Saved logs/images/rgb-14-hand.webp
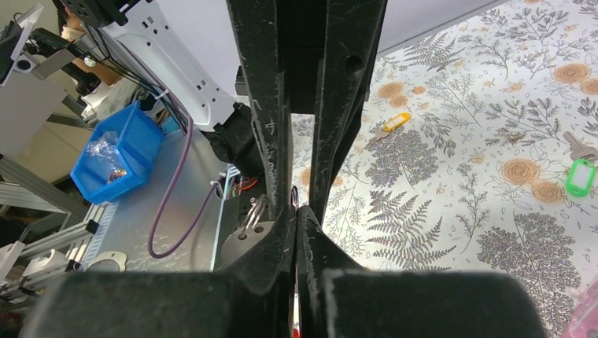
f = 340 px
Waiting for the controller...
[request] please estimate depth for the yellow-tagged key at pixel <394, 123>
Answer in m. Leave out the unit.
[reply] 0.566
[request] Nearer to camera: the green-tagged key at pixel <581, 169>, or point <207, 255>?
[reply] green-tagged key at pixel <581, 169>
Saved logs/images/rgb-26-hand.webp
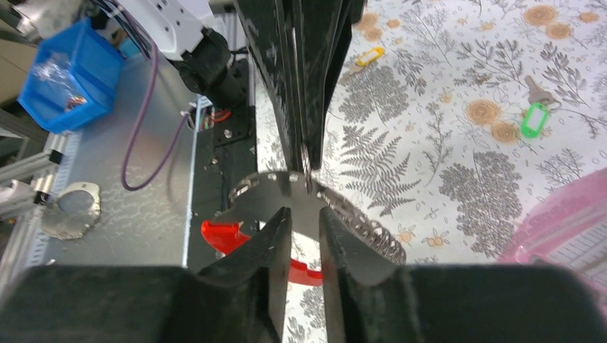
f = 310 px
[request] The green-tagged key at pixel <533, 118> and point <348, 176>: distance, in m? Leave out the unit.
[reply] 0.241
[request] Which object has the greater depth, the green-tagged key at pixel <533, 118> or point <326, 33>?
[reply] green-tagged key at pixel <533, 118>
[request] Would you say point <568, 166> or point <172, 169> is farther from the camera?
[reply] point <172, 169>
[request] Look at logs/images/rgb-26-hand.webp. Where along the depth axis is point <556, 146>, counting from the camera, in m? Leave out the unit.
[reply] 0.361
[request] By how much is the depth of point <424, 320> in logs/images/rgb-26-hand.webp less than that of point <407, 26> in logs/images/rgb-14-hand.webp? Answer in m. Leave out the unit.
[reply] 0.745
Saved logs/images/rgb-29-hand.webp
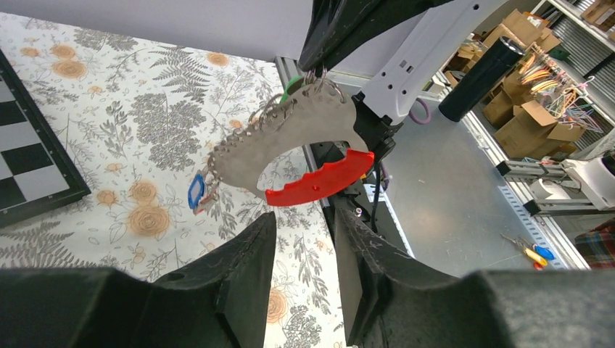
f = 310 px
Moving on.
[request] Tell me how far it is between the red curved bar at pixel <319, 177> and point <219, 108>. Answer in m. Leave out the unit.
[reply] 0.336
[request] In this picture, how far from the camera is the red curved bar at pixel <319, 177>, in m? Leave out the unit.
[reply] 0.247
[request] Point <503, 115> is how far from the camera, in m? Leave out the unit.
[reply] 2.855
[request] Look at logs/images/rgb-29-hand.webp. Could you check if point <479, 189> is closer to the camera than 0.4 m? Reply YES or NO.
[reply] NO
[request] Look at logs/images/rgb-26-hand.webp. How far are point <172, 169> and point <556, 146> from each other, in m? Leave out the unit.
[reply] 0.580
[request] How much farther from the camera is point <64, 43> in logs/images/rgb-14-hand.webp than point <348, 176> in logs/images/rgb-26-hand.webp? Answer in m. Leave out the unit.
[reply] 0.350
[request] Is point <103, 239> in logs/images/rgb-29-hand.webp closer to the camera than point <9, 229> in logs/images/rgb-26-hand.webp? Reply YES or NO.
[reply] YES
